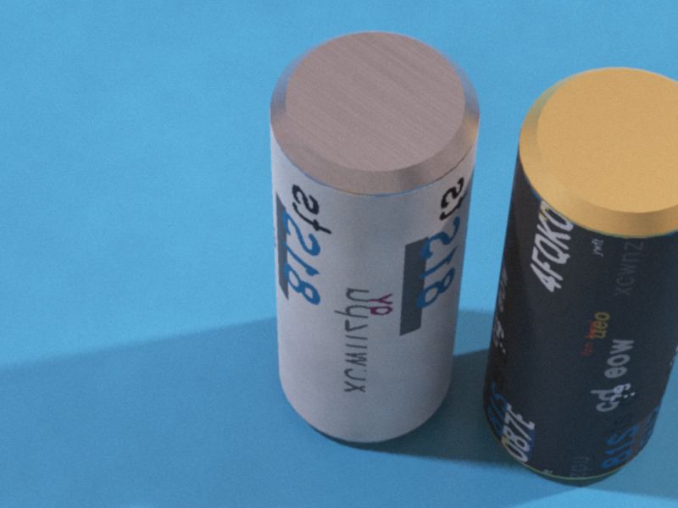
(1) Depth check: is the spot at pixel (349, 25) in front of the can near (588, 275) from the camera's point of view? Answer in JSON.
Solution: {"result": false}
(2) What distance is the spot at pixel (93, 356) from the camera at (inches)? Roughly is fine. Answer in JSON.
Solution: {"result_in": 23}
(3) Can you tell how far the spot at pixel (606, 118) is from the camera (inches)? Roughly is fine. Answer in JSON.
Solution: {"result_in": 18}
